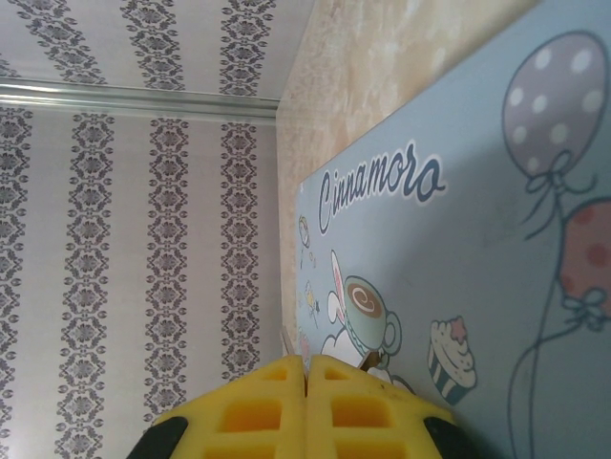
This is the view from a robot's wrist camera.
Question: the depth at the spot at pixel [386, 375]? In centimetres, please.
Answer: Close to 9.7 centimetres.

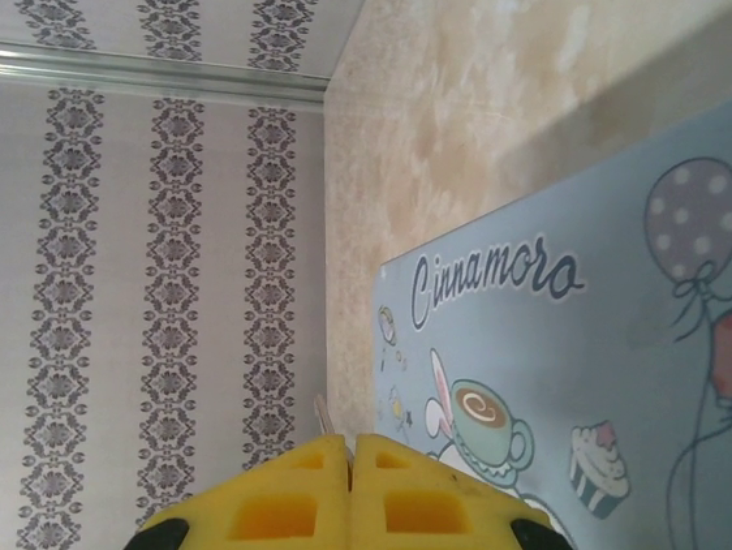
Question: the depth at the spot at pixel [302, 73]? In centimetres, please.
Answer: Close to 74.1 centimetres.

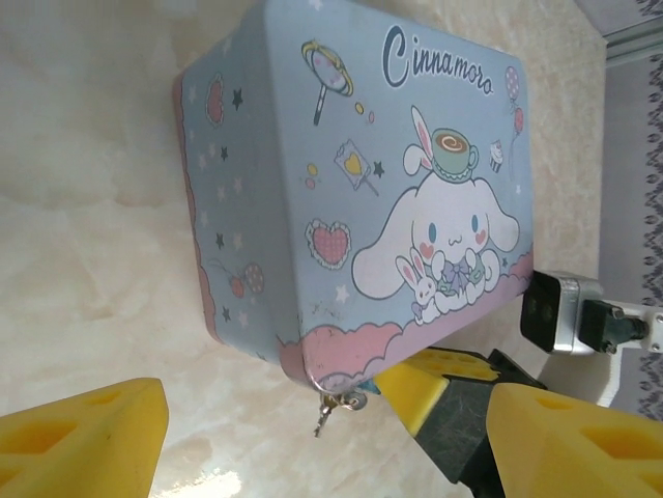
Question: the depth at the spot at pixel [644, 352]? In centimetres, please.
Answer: Close to 57.8 centimetres.

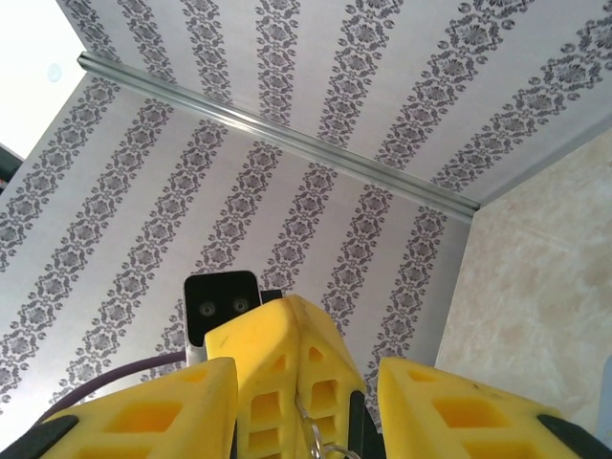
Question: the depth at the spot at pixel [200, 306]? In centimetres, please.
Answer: Close to 20.6 centimetres.

